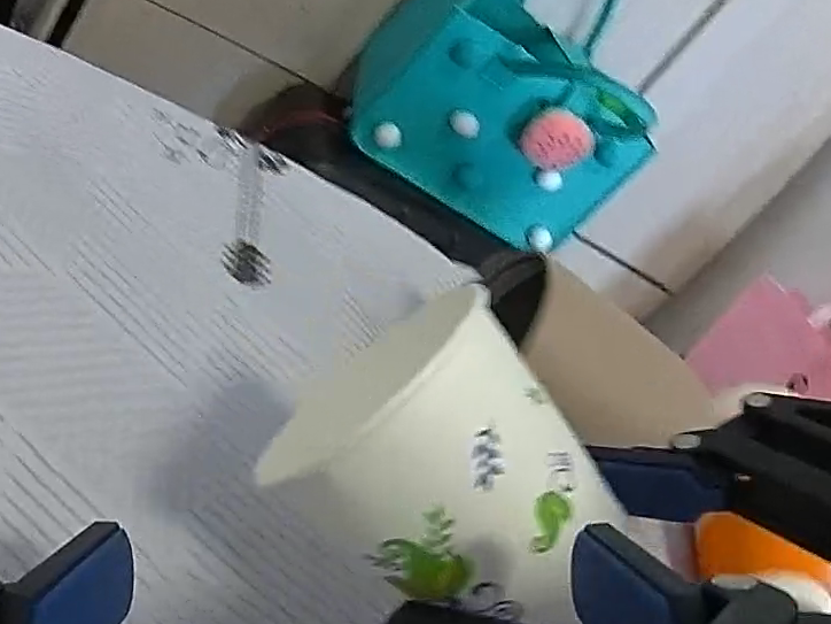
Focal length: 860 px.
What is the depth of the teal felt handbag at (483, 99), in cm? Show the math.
Physical size ≈ 26.7 cm
Endpoints: (350, 120), (615, 80)
Apparent size = √((615 - 350)² + (120 - 80)²) = 268 px
Distance = focal length · physical size / apparent size = 860 · 26.7 / 268 = 85.7 cm
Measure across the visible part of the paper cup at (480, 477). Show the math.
Physical size ≈ 4.8 cm
Endpoints: (364, 555), (563, 422)
Apparent size = √((563 - 364)² + (555 - 422)²) = 239 px
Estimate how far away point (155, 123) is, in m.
0.336
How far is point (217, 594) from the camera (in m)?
0.209
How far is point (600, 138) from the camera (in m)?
0.861
